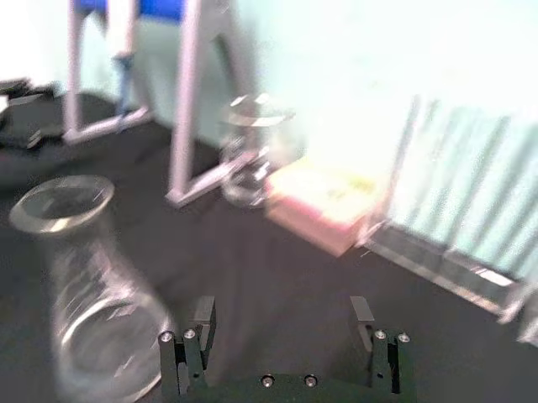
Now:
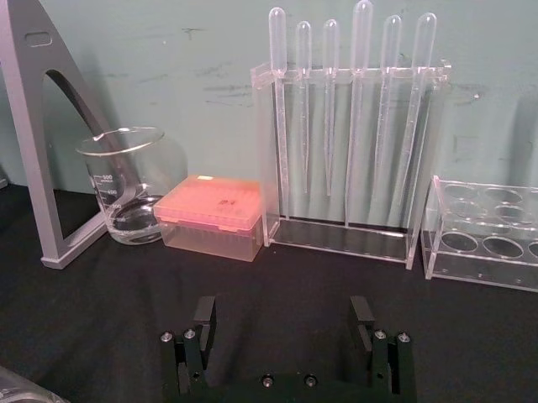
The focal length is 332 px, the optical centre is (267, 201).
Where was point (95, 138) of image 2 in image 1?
[234, 102]
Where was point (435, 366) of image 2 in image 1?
out of view
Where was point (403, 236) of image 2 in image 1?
[506, 286]
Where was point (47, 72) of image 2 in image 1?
[215, 38]
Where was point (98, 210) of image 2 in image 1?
[221, 161]
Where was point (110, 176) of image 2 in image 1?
[238, 137]
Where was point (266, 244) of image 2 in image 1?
[357, 245]
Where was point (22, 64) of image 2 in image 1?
[198, 29]
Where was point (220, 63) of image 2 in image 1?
[370, 58]
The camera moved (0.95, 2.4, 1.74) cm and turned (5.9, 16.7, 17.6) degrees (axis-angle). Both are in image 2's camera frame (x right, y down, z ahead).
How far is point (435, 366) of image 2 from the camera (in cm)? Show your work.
In image 1: out of view, so can't triangulate
Depth ≈ 23.4 cm
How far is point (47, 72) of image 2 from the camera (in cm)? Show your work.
In image 1: (215, 38)
Lens distortion: small
Without the rotation = (215, 38) rotated by (-5.9, -16.7, -17.6) degrees = (67, 102)
Shift in y = 102 - 72 = 30 px
Pixels from centre = 102 - 201 = -99 px
Depth = (focal length × move down - pixels from centre × move ahead) / shift = (332 × 2.4 - (-99) × 1.74) / 30 = (796.8 - (-172.26)) / 30 = 969.06 / 30 = 32.3 cm
